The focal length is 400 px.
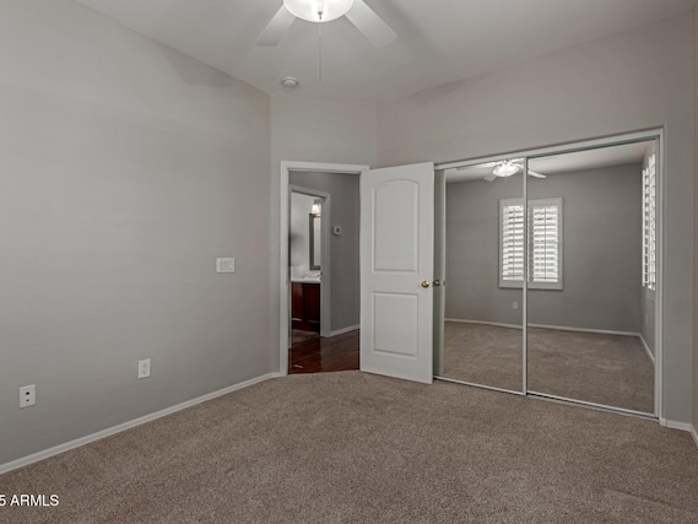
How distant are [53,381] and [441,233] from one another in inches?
120

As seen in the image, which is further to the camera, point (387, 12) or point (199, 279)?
point (199, 279)

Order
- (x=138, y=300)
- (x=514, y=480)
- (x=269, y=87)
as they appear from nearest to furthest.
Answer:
(x=514, y=480)
(x=138, y=300)
(x=269, y=87)

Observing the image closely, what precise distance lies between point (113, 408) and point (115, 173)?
1551mm

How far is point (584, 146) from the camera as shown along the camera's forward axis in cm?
295

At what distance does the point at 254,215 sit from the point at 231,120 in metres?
0.84

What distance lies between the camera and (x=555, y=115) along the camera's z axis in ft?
9.95

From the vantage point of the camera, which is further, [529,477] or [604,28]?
[604,28]

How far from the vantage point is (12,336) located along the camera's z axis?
7.34ft

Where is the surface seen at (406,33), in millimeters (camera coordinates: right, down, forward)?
(413, -1623, 2808)

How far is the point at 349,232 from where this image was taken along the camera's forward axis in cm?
602

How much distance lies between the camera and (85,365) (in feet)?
8.34

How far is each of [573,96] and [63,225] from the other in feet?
11.8

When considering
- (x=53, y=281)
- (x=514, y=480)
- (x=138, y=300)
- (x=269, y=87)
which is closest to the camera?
(x=514, y=480)

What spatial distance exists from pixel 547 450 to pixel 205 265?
9.05 ft

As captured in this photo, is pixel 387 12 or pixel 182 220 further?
pixel 182 220

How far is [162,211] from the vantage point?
2979 millimetres

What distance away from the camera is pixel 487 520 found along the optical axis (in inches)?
65.9

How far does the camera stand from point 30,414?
2.30m

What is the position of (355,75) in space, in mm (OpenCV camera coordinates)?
(57, -1628, 3465)

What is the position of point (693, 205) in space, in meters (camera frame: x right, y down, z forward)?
(2.21, -0.36, 2.45)

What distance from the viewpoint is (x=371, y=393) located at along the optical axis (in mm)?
3343

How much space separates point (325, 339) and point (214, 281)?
8.06 feet
